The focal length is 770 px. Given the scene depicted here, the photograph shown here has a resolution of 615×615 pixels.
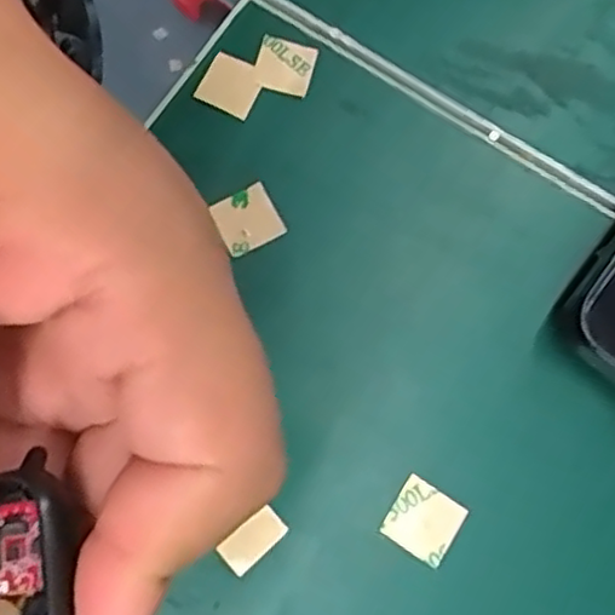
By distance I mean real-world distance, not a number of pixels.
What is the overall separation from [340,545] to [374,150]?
96 millimetres

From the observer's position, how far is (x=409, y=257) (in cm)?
19.5

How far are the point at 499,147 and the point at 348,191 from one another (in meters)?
0.044

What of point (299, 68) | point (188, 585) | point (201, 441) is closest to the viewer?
point (201, 441)

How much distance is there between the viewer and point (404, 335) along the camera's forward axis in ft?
0.630

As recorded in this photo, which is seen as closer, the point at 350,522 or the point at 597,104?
the point at 350,522

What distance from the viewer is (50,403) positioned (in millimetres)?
146

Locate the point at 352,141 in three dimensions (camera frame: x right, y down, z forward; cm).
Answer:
(1.2, -4.3, 19.9)

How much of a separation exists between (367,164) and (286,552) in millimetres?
96

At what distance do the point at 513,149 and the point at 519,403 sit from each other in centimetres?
6.7

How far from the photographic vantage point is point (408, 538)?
18.5cm

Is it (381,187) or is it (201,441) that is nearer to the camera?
(201,441)

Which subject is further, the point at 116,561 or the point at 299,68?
the point at 299,68

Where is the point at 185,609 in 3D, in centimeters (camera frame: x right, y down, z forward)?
(-2.7, 6.7, 18.0)

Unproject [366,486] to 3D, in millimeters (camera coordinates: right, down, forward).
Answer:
(14, 42, 188)

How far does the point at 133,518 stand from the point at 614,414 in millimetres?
120

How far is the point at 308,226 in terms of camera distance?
196 mm

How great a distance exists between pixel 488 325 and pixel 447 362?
0.045 feet

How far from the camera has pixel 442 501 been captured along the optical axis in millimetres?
187

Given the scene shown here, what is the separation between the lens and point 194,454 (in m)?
0.121

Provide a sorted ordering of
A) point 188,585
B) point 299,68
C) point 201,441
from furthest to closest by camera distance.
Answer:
point 299,68 > point 188,585 > point 201,441

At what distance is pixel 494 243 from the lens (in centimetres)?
19.7

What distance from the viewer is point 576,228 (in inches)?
7.91
